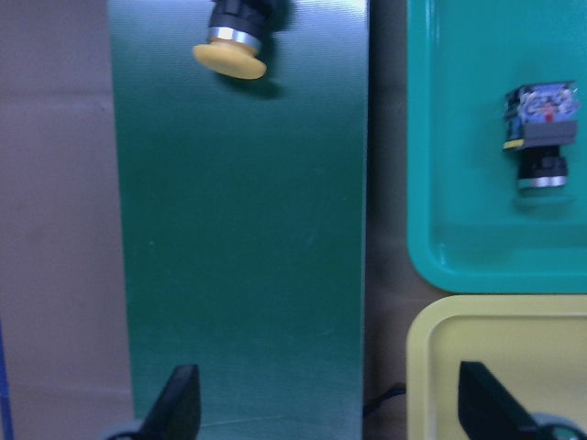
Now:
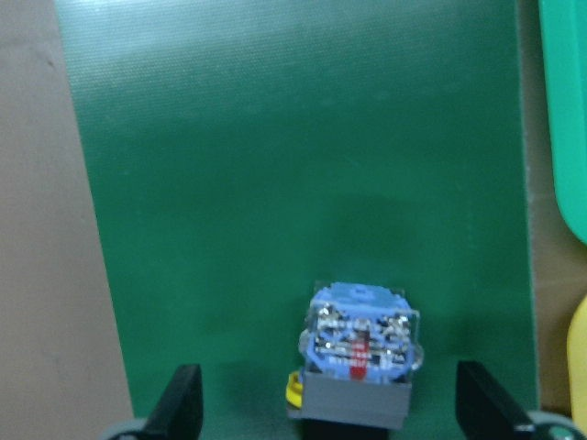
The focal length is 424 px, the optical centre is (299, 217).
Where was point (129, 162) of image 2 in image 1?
[143, 193]
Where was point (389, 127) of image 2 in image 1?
[289, 196]
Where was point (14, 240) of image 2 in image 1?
[61, 219]
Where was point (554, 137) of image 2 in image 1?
[406, 208]
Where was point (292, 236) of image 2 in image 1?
[228, 248]
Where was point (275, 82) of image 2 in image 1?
[230, 161]
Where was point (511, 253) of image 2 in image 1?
[349, 275]
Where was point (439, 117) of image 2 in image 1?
[317, 195]
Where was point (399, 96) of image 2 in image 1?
[296, 180]
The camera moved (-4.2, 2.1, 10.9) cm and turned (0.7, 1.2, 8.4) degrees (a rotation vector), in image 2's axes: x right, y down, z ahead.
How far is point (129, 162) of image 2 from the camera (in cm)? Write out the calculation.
Match in image 1: (143, 193)
Lens distortion: small
Without the rotation = (143, 193) rotated by (-0.7, -1.2, -8.4) degrees = (131, 222)
Shift in y = 222 - 162 = 60 px
Pixels from centre = 222 - 217 = 5 px
Depth = (focal length * move down - pixels from centre * move ahead) / shift = (424 * 2.1 - 5 * 10.9) / 60 = (890.4 - 54.5) / 60 = 835.9 / 60 = 13.9 cm
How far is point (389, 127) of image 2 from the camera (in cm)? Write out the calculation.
Match in image 1: (289, 196)
Lens distortion: small
Without the rotation = (289, 196) rotated by (-0.7, -1.2, -8.4) degrees = (278, 203)
Shift in x = 278 - 389 = -111 px
Pixels from centre = 278 - 299 = -21 px
Depth = (focal length * move right - pixels from centre * move ahead) / shift = (424 * (-4.2) - (-21) * 10.9) / (-111) = (-1780.8 - (-228.9)) / (-111) = -1551.9 / (-111) = 14.0 cm
